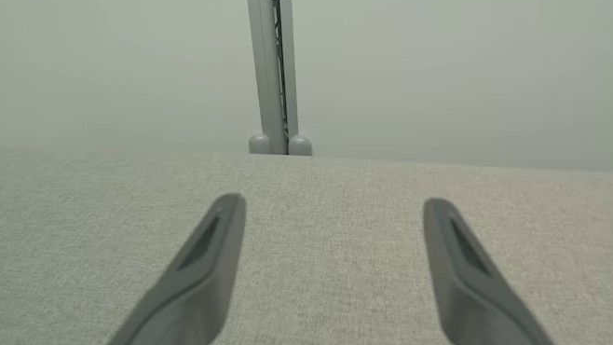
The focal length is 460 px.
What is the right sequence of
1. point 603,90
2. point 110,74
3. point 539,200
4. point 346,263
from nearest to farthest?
1. point 346,263
2. point 539,200
3. point 603,90
4. point 110,74

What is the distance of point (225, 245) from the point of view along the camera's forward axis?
90 millimetres

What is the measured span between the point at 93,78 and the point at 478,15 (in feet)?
2.087

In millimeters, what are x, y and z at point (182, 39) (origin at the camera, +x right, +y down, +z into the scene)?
(-196, -211, 736)

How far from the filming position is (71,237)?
0.346m

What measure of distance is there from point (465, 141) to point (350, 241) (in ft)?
1.528

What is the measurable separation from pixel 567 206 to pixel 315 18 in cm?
45.5

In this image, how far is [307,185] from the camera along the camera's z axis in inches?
15.86

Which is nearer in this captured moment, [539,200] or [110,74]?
[539,200]

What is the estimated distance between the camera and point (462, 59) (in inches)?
25.78

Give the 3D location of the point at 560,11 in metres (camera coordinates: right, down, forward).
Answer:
(0.344, -0.219, 0.593)

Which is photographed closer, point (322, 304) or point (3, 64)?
point (322, 304)

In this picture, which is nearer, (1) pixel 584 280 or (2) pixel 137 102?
(1) pixel 584 280

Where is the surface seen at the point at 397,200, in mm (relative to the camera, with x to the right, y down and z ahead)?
(75, 23, 373)

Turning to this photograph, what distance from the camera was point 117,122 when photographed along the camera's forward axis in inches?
33.20

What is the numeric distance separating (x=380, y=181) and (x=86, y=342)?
0.258 metres

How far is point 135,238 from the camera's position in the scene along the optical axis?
13.39 inches

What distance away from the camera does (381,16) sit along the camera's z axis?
0.652m

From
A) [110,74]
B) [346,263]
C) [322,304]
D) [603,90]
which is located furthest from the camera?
[110,74]

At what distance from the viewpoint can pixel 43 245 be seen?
338 millimetres

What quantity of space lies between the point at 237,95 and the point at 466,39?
1.218 feet

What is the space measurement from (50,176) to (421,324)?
37.5 cm

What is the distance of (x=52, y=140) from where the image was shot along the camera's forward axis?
2.934ft
